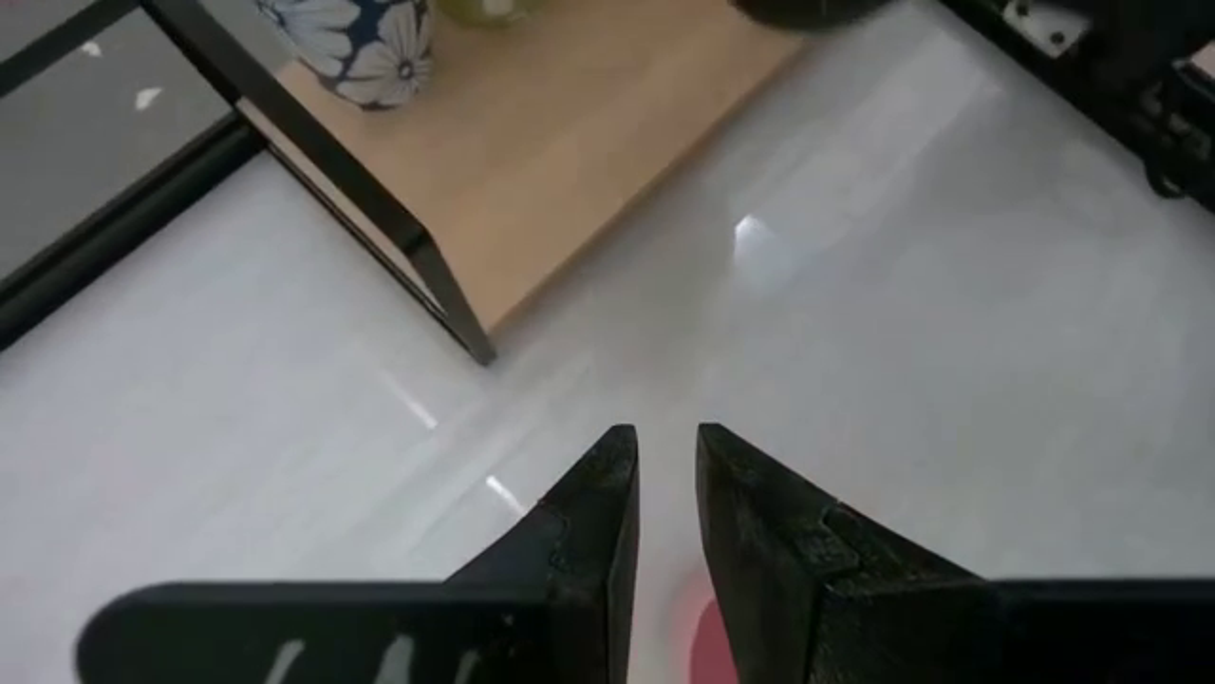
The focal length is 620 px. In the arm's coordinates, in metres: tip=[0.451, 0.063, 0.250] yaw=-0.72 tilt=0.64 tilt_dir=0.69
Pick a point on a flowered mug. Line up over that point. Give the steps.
Flowered mug: at (361, 38)
Going straight down, the gripper lands at: (581, 503)
Gap right in the picture ≈ -0.110 m
Gap up in the picture ≈ 0.204 m
Picture right, in the arm's axes = (cos(yaw), sin(yaw)) = (cos(-0.72), sin(-0.72)) = (0.752, -0.659)
Picture up, in the arm's axes = (-sin(yaw), cos(yaw)) = (0.659, 0.752)
Move = gap right × picture right + gap up × picture up = -0.110 × (0.752, -0.659) + 0.204 × (0.659, 0.752) = (0.052, 0.226) m
Target = tip + move = (0.451, 0.063) + (0.052, 0.226) = (0.503, 0.289) m
Distance to move = √(0.052² + 0.226²) = 0.232 m
Lined up before moving (within 0.02 m)? 0.232 ≥ 0.02, so no
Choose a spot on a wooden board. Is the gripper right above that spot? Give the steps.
Wooden board: at (572, 101)
Going straight down, the gripper lands at: (581, 503)
Gap right in the picture ≈ -0.010 m
Gap up in the picture ≈ 0.222 m
Picture right, in the arm's axes = (cos(yaw), sin(yaw)) = (cos(-0.72), sin(-0.72)) = (0.752, -0.659)
Picture up, in the arm's axes = (-sin(yaw), cos(yaw)) = (0.659, 0.752)
Move = gap right × picture right + gap up × picture up = -0.010 × (0.752, -0.659) + 0.222 × (0.659, 0.752) = (0.139, 0.174) m
Target = tip + move = (0.451, 0.063) + (0.139, 0.174) = (0.590, 0.237) m
Distance to move = √(0.139² + 0.174²) = 0.223 m
Lined up (within 0.02 m)? 0.223 ≥ 0.02, so no
